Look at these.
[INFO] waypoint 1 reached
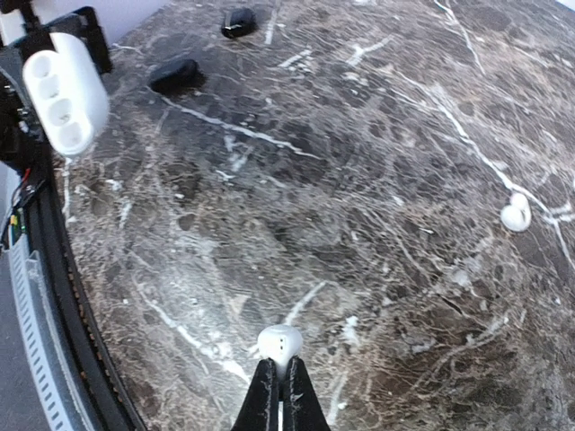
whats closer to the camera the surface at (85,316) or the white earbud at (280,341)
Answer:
the white earbud at (280,341)
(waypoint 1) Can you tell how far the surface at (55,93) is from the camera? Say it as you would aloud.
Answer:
one hundred twenty-seven millimetres
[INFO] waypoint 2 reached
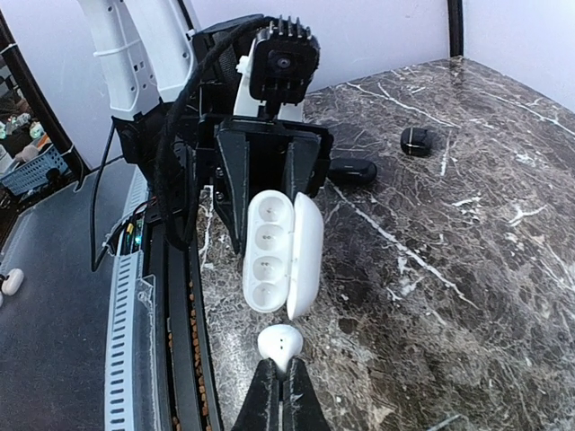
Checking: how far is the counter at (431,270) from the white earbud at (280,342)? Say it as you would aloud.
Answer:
two hundred twenty-nine millimetres
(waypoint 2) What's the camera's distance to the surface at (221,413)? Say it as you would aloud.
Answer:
two hundred twenty-one millimetres
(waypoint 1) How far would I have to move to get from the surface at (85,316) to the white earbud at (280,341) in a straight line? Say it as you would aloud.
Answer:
two hundred forty-nine millimetres
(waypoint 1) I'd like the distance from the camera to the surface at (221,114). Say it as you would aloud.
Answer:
two hundred ninety-two millimetres
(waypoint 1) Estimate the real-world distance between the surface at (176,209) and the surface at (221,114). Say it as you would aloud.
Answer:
one hundred five millimetres
